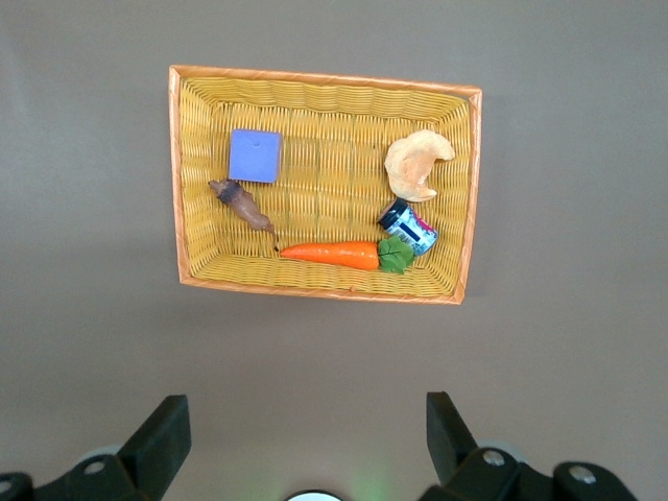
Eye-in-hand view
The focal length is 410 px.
Say which is nearer to the lens: pixel column 547, row 375 or the yellow tray at column 323, row 79.
=> the yellow tray at column 323, row 79
I'm wondering how far pixel column 343, row 290 is from the yellow tray at column 323, row 79. No need to be exact.
=> 0.27 meters
Measure the straight-line distance from pixel column 516, row 366 to pixel column 619, row 336. No need to be exact.
=> 0.17 meters
How long would a straight line from pixel column 82, row 195 to pixel column 547, row 375 be? No need to be exact.
=> 0.76 meters
If I'm looking through this camera, how far away is pixel column 516, row 366? No need to be exact.
=> 0.64 meters
